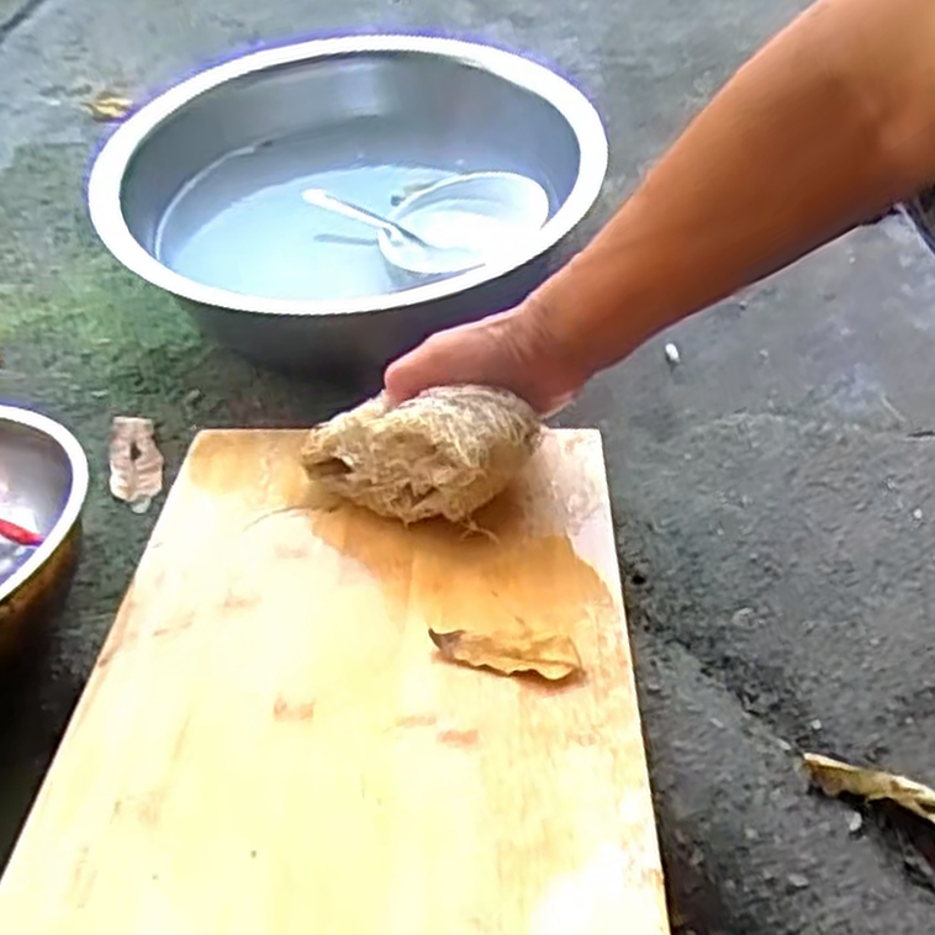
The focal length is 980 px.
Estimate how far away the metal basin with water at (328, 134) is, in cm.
72.9
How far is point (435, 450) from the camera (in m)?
0.510
